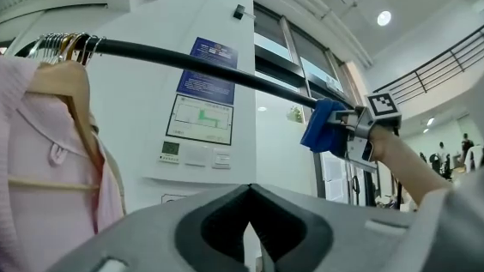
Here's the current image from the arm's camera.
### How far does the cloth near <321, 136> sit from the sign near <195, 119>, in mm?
I get 513 mm.

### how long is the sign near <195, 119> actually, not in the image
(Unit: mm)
Roughly 288 mm.

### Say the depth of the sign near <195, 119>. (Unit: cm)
About 57.1 cm.

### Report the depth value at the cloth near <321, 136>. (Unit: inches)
It's roughly 10.7 in from the lens.

